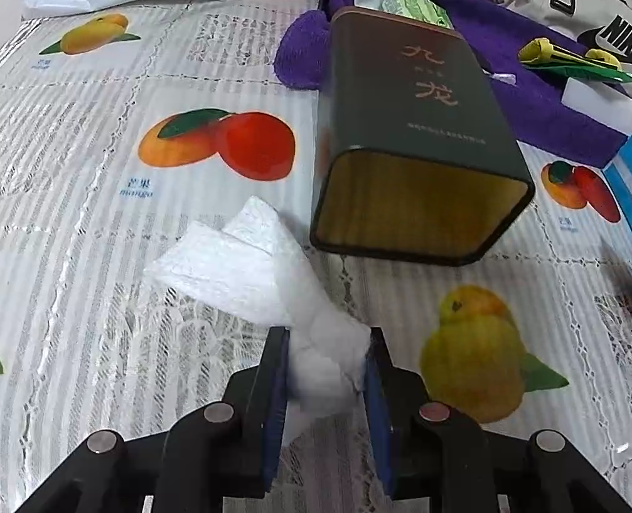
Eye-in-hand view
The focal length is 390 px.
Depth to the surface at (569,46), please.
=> roughly 334 mm
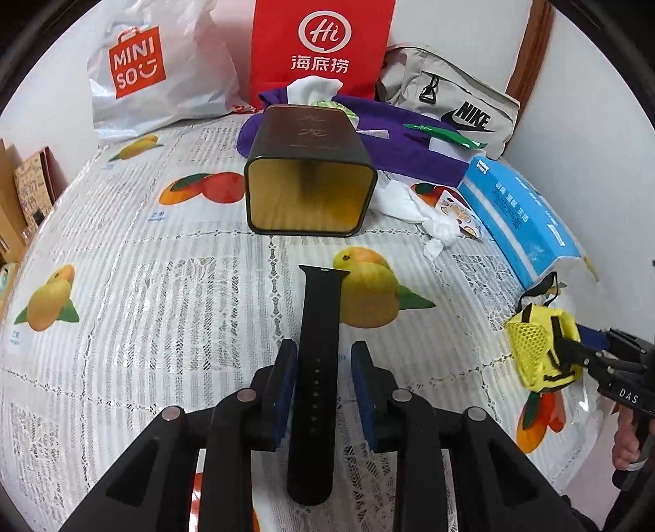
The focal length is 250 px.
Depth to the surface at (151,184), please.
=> roughly 193 mm
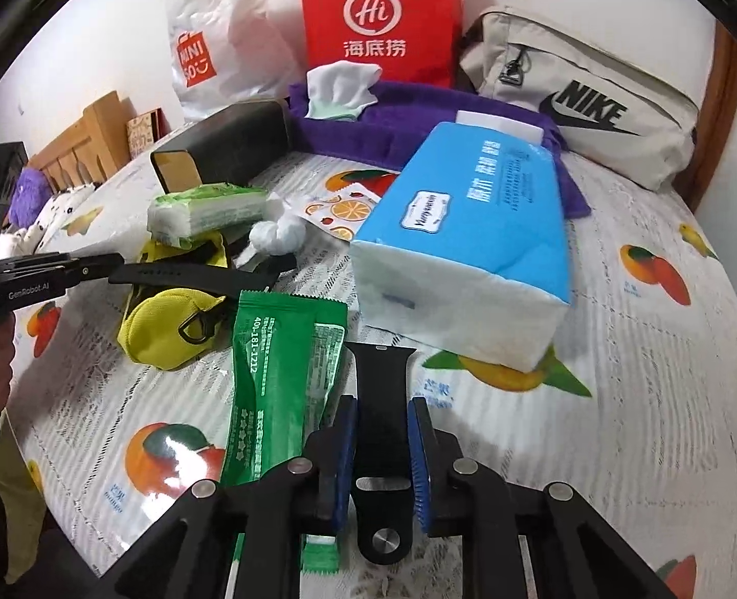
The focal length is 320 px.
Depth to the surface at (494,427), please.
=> roughly 120 mm
